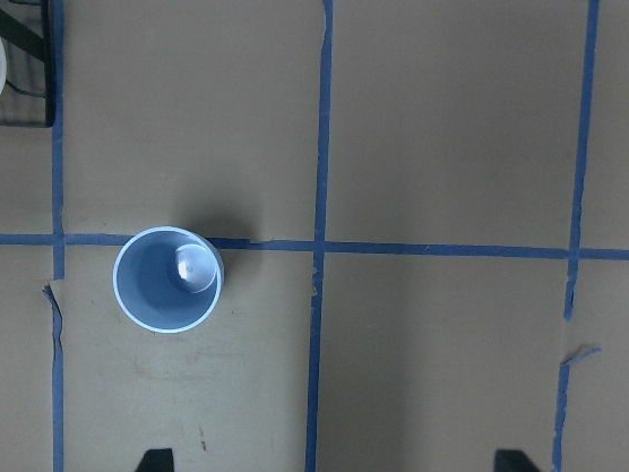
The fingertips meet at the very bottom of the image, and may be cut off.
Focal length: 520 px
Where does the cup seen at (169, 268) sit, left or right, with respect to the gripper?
Left

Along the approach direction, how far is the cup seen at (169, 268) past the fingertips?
0.328 meters

